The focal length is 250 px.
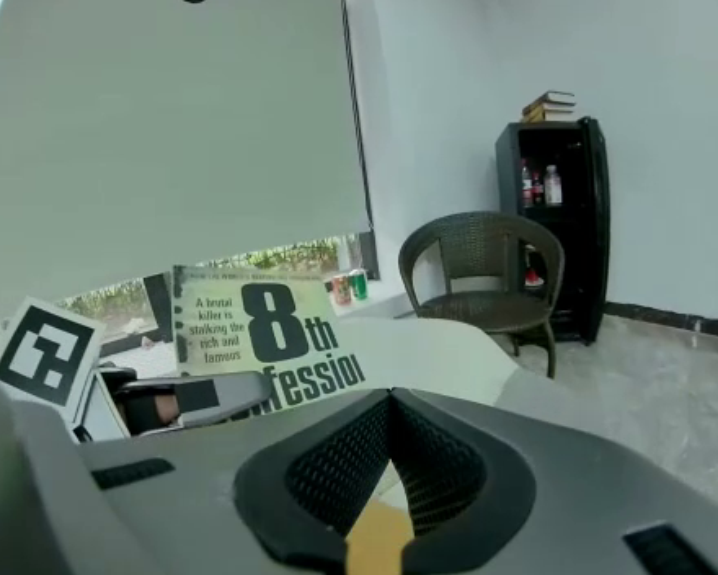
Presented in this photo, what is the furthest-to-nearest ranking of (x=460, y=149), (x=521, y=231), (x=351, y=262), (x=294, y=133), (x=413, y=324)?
(x=351, y=262) > (x=460, y=149) > (x=294, y=133) > (x=521, y=231) > (x=413, y=324)

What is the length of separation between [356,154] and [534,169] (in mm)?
852

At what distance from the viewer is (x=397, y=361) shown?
0.51 meters

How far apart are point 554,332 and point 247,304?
4.484 ft

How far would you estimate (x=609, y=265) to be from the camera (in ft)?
3.41

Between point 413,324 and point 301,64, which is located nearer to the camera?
point 413,324

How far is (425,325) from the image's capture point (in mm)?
520

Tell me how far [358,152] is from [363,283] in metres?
0.62

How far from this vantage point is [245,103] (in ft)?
2.59

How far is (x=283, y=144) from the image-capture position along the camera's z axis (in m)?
0.90

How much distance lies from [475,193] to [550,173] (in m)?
0.40

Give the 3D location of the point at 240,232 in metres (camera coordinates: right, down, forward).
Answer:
(-0.451, -0.200, 0.888)

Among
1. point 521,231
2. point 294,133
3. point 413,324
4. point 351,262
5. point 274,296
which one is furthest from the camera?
point 351,262

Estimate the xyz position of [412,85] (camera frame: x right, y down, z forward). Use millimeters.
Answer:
(212, -885, 865)

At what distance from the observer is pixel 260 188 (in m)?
0.89

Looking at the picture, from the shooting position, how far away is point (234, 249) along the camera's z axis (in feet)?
2.91

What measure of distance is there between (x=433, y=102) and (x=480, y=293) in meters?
0.91

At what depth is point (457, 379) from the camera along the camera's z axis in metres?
0.42

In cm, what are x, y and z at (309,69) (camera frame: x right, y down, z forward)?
(-25.0, -95.6, 86.2)

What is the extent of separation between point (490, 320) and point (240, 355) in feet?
2.07

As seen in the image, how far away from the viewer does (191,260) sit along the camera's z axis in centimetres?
81.8

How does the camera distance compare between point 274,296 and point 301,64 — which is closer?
point 274,296

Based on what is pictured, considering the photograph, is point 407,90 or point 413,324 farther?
point 407,90
